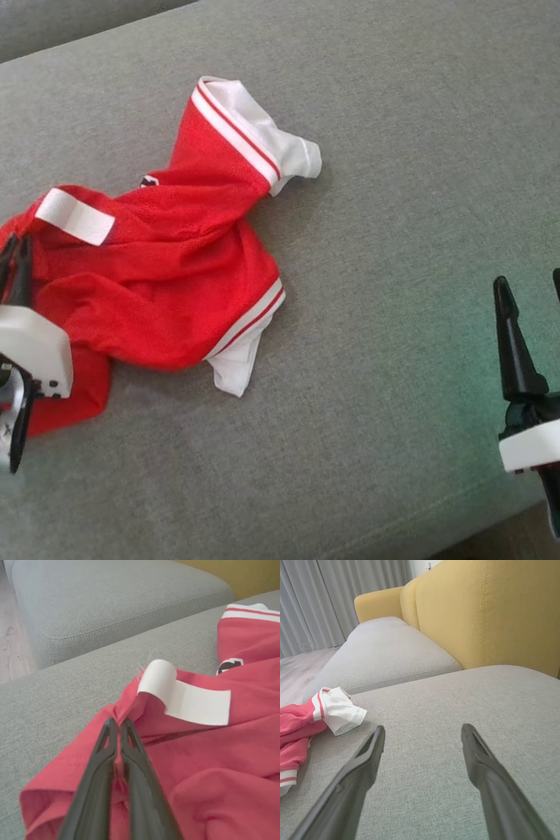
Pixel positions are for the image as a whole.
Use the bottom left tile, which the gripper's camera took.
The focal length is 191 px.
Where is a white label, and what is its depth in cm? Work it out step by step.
Pixel: (188, 700)
Endpoints: (142, 676), (228, 717)
Apparent size = sqrt((228 - 142)^2 + (717 - 676)^2) = 95 px
Actual size: about 5.5 cm
Depth = focal length * actual size / apparent size = 191 * 5.5 / 95 = 11.1 cm
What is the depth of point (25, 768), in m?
0.151
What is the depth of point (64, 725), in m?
0.176
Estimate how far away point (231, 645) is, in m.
0.177
